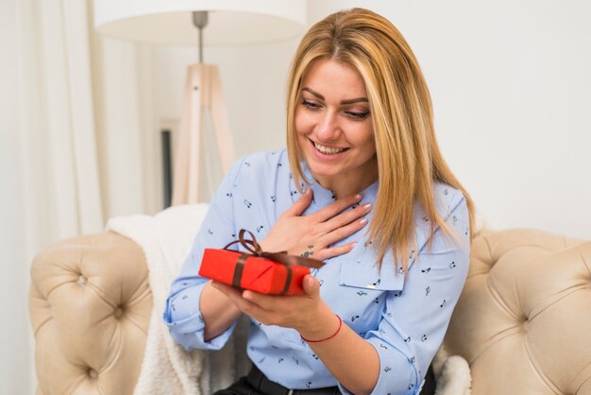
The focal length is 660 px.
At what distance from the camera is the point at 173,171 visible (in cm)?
243

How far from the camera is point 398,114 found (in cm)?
100

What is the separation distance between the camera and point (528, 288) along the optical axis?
1.08m

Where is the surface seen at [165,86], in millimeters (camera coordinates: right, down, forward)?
(-469, -401, 2375)

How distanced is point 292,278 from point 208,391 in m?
0.65

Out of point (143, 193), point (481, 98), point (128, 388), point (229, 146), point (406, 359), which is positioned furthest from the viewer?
point (143, 193)

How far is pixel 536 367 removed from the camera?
1.02 meters

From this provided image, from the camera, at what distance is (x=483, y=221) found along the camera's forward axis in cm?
134

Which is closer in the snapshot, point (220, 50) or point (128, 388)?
point (128, 388)

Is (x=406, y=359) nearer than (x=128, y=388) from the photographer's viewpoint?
Yes

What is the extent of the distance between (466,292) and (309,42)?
536 millimetres

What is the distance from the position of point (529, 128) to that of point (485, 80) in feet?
0.53

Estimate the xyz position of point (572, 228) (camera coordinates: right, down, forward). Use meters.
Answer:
(0.56, 0.06, 1.32)

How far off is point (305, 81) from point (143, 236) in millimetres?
479

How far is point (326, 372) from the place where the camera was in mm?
1104

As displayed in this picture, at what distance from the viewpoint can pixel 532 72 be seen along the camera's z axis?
137 cm

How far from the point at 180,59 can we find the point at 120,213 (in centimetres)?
61

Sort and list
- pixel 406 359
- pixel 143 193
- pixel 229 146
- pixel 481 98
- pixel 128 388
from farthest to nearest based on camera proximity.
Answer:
pixel 143 193, pixel 229 146, pixel 481 98, pixel 128 388, pixel 406 359

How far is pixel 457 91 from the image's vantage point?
1548mm

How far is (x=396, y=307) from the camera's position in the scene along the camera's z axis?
1040 mm

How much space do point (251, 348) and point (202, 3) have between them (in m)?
0.80

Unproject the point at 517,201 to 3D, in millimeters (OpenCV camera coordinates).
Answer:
(488, 9, 1442)

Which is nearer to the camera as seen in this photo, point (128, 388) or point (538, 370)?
point (538, 370)
